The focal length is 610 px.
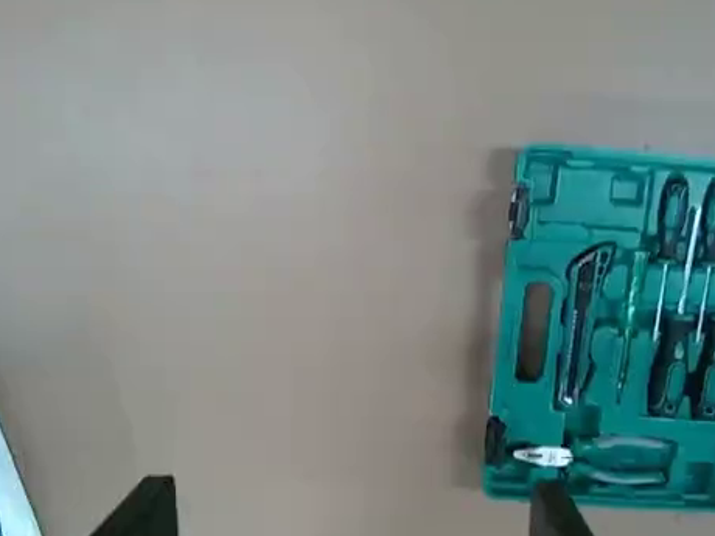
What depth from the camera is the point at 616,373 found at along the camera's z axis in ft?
1.903

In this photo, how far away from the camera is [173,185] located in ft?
1.984

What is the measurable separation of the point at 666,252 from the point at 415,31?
0.317 m

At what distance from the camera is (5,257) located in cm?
62.4

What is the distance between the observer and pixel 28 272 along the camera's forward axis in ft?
2.049

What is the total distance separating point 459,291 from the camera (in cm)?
60.5

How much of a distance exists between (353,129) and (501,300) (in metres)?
0.224

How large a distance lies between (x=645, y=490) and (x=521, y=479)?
0.428ft

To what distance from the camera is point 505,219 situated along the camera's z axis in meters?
0.593

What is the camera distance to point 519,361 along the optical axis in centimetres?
58.4

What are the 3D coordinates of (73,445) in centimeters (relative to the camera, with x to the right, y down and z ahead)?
(-30.2, 18.9, 64.8)

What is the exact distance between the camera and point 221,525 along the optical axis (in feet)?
2.140

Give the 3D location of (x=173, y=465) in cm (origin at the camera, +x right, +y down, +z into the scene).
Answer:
(-19.6, 21.1, 64.5)

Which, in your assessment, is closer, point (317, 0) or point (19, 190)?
point (317, 0)

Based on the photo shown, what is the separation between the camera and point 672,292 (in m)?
0.566

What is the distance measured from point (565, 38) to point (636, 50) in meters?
0.069

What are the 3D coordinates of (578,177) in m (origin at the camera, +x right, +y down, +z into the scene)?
(0.211, -0.086, 0.566)

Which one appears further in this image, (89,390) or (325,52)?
(89,390)

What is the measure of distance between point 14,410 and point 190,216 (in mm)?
284

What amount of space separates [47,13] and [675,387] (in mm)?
704

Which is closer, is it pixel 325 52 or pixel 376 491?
pixel 325 52
